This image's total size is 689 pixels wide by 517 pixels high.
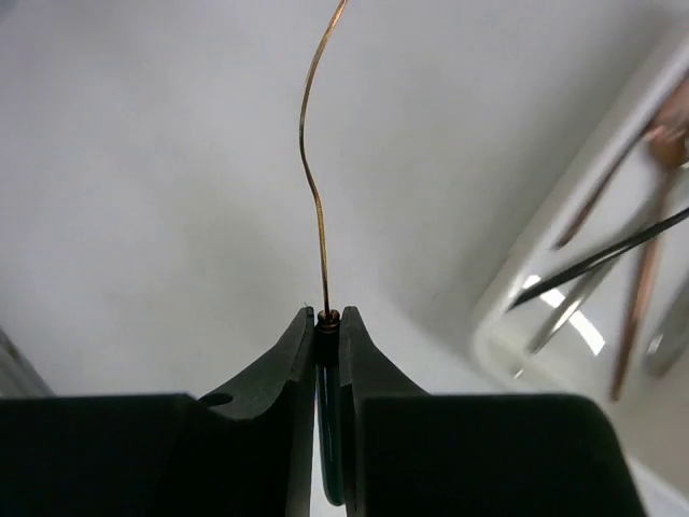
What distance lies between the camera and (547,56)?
29.5 centimetres

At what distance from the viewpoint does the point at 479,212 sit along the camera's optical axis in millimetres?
298

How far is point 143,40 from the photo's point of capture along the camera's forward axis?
1.091 feet

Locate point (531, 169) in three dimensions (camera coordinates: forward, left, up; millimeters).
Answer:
(294, -128, 64)

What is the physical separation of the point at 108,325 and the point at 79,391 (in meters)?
0.058

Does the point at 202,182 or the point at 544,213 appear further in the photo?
the point at 202,182

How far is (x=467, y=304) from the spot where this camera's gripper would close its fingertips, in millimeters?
174

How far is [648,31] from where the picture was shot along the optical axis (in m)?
0.287

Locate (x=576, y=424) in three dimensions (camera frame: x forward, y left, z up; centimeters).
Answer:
(3.2, -1.8, -1.3)

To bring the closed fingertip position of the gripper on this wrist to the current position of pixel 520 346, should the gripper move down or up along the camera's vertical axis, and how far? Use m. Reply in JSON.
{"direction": "down", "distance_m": 0.039}

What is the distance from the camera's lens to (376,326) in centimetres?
30.6

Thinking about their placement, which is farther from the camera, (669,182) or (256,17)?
(256,17)

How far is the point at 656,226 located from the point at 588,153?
2.55 inches

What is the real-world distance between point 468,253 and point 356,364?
224 mm

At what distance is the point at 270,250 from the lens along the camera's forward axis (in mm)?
317

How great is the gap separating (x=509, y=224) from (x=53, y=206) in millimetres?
353

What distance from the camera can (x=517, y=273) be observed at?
0.290m

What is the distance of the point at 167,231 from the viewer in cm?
32.7

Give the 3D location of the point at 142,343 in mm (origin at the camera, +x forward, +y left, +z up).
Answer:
(328, 158, -63)

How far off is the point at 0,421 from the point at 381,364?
0.070m

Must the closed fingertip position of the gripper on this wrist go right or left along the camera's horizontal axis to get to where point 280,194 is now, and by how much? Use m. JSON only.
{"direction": "left", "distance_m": 0.044}

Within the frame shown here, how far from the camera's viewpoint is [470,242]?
0.978 feet

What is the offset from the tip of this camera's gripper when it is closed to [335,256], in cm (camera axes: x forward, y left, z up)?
(16.1, 0.3, 2.3)

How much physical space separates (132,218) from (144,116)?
0.263 feet

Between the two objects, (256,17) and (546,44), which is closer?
(546,44)
